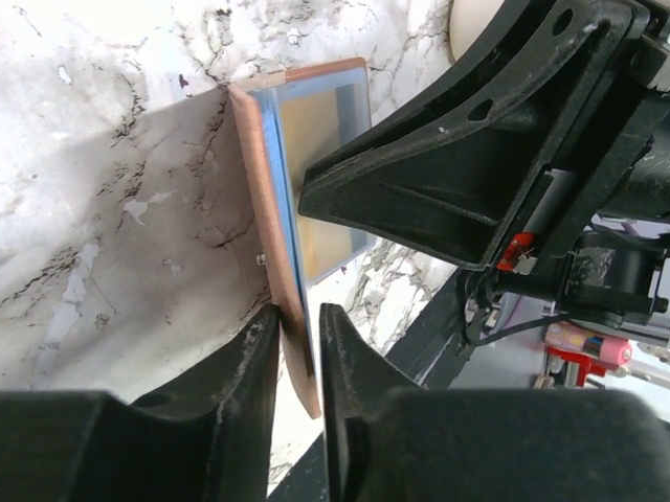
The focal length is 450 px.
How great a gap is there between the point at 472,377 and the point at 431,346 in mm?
151

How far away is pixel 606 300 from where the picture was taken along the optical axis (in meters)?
0.394

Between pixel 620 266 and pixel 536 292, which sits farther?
pixel 536 292

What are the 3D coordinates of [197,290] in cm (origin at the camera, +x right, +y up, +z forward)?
(-5.4, -1.5, 17.6)

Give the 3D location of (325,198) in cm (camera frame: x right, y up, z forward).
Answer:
(-0.4, 2.1, 18.6)

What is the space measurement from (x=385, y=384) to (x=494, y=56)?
13.9 cm

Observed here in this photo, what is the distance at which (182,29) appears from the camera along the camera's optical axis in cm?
15.0

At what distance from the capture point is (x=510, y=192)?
0.168 metres

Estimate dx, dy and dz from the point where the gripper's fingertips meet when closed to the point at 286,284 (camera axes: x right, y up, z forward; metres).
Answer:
(-0.004, 0.010, -0.009)

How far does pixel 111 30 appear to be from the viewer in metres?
0.131

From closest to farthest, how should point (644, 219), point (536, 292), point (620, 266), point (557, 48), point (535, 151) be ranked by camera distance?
point (557, 48), point (535, 151), point (644, 219), point (620, 266), point (536, 292)

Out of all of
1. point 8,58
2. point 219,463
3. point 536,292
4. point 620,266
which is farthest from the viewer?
point 536,292

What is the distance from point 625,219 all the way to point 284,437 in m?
0.194

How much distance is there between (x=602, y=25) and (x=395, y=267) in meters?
0.200

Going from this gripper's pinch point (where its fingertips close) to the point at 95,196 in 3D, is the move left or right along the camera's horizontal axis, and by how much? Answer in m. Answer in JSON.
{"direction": "left", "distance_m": 0.063}

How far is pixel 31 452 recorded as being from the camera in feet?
0.100

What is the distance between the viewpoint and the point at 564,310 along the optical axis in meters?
0.439

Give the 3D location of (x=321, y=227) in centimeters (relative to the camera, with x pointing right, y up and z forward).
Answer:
(-0.7, 1.1, 22.3)

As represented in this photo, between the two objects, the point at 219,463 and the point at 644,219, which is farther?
the point at 644,219

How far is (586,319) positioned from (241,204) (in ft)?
1.182

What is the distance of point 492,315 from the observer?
0.503m

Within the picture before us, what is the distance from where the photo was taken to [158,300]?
16.2 centimetres

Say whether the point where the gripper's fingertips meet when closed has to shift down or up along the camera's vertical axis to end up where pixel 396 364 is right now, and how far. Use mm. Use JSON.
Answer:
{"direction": "down", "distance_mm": 65}

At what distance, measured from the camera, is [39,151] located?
0.399ft

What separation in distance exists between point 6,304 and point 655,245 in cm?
45.3

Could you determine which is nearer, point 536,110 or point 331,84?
point 536,110

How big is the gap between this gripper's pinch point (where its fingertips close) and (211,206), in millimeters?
59
